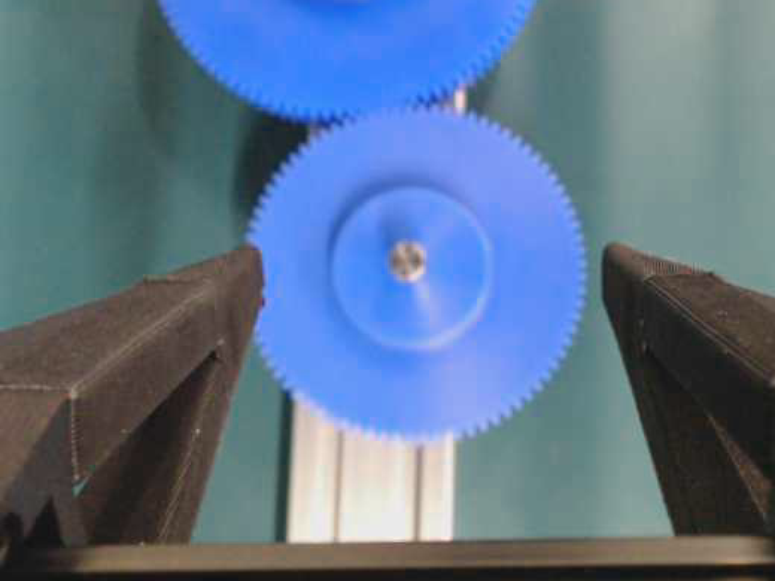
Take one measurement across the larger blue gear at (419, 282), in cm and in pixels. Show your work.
Actual size ≈ 11.8 cm
Endpoints: (406, 113), (432, 440)
Apparent size = √((432 - 406)² + (440 - 113)²) = 328 px
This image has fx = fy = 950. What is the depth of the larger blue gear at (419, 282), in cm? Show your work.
Depth = focal length × actual size / apparent size = 950 × 11.8 / 328 = 34.2 cm
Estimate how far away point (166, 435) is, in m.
0.13
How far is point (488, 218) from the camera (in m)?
0.34
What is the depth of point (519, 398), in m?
0.33
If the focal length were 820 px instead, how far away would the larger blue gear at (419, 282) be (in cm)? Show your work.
Depth = focal length × actual size / apparent size = 820 × 11.8 / 328 = 29.5 cm
